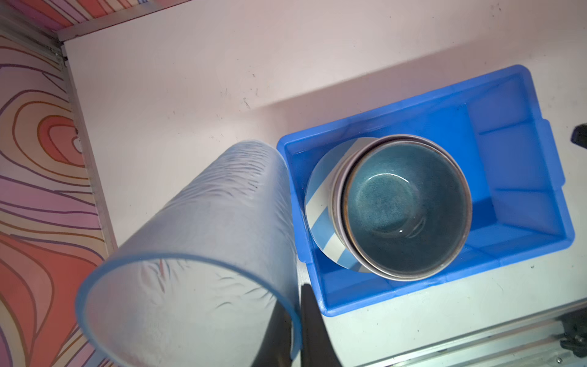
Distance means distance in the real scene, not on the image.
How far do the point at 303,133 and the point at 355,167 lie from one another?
0.09 metres

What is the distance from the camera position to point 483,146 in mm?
360

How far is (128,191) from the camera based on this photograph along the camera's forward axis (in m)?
0.39

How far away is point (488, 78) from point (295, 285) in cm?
36.9

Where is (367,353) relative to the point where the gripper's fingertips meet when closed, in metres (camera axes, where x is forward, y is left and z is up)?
(0.283, -0.133, -0.247)

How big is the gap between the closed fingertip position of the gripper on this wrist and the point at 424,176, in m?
0.24

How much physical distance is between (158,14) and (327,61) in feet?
1.10

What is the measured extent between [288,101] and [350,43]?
0.503ft

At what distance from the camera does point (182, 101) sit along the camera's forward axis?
0.39 metres

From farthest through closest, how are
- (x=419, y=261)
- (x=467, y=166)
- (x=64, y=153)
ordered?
(x=64, y=153) > (x=467, y=166) > (x=419, y=261)

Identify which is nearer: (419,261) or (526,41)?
(419,261)

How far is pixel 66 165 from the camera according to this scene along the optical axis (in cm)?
40.2

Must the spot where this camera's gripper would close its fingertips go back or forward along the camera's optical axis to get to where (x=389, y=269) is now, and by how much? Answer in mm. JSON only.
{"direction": "forward", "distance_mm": 132}

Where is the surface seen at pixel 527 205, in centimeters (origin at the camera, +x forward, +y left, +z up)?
(31.5, -35.7, -3.6)

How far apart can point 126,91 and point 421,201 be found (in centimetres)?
53.6

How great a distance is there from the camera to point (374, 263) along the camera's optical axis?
224mm

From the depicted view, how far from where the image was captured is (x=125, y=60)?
391 millimetres

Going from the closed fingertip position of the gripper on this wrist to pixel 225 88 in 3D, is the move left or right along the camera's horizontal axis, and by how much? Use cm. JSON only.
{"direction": "left", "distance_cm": 13.1}

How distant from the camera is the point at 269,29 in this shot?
38.6 centimetres

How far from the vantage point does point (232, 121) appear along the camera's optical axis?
1.264 ft

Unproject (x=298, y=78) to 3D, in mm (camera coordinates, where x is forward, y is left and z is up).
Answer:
(384, -6, 178)

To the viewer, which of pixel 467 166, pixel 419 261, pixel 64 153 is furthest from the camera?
pixel 64 153

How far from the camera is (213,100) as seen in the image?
387 millimetres

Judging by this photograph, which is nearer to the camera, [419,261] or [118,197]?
[419,261]

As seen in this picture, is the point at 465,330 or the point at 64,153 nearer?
the point at 465,330

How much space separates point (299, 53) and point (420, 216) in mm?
330

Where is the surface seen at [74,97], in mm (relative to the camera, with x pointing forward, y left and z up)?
(393, 424, 148)
